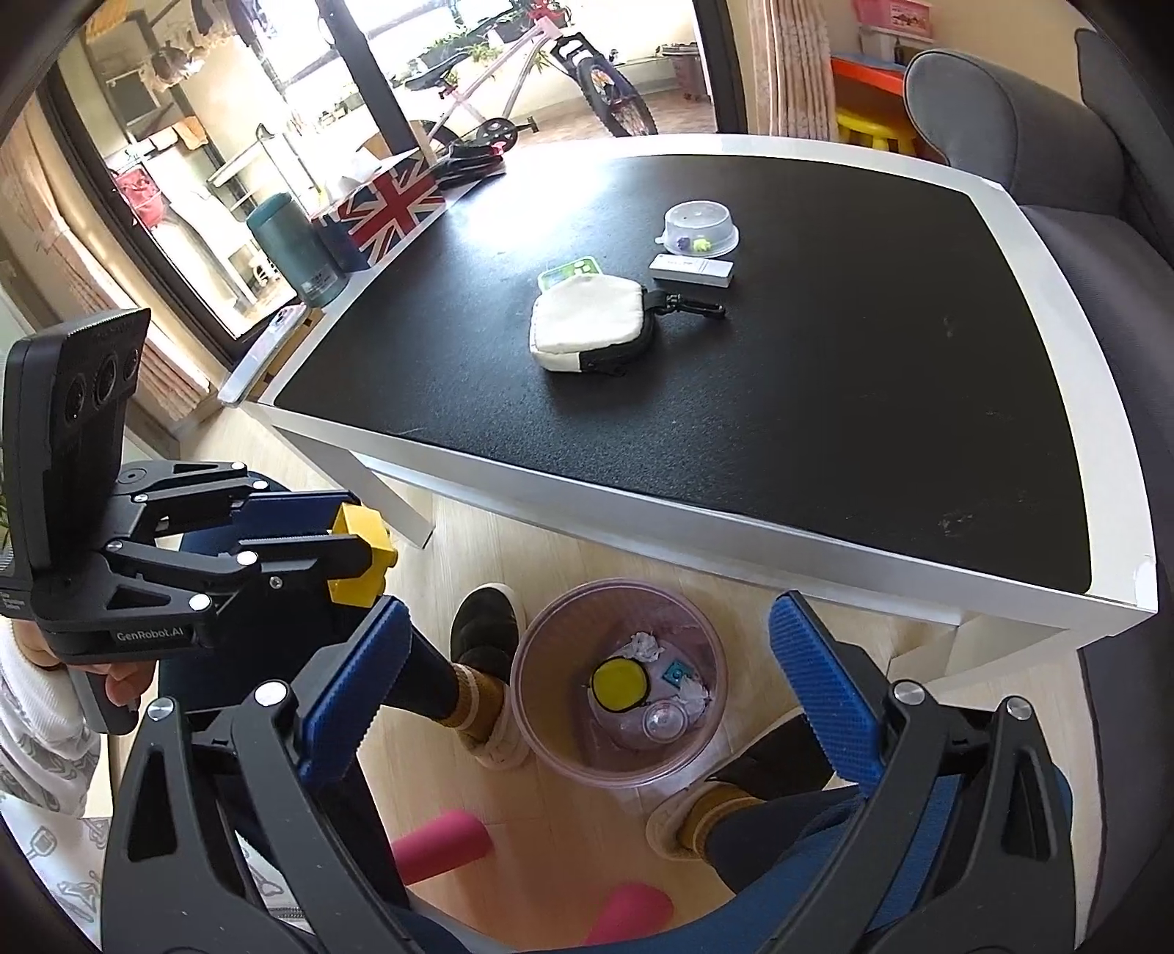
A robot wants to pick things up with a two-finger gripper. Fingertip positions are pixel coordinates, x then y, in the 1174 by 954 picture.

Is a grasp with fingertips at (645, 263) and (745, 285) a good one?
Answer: Yes

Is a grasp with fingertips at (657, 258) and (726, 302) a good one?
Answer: No

